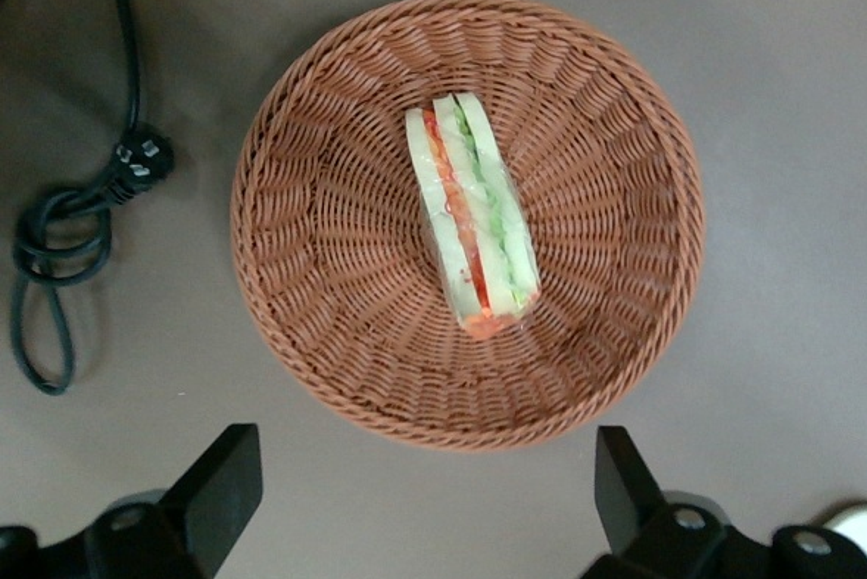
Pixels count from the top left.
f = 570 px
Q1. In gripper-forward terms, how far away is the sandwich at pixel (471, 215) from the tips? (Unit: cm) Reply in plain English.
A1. Along the tool axis, the sandwich at pixel (471, 215) sits beyond the tool tip by 15.2 cm.

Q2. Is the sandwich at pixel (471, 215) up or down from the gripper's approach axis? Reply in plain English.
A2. To aim directly at the sandwich at pixel (471, 215), the end effector must shift, in its own frame, up.

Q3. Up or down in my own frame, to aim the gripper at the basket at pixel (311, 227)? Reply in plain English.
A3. For pointing at the basket at pixel (311, 227), the required vertical shift in the end effector's frame is up.

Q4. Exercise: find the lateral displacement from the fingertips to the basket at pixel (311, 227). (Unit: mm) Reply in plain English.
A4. The sideways correction needed to align the end effector with the basket at pixel (311, 227) is 100 mm to the left.

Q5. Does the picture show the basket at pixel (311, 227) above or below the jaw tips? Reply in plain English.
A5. In the picture, the basket at pixel (311, 227) is above the jaw tips.

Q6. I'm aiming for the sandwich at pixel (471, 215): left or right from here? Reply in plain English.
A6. Compared with the jaws, the sandwich at pixel (471, 215) is off to the right.

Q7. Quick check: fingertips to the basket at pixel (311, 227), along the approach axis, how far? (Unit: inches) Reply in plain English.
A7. The remaining forward travel before the fingers are even with the basket at pixel (311, 227) is 9.5 in.

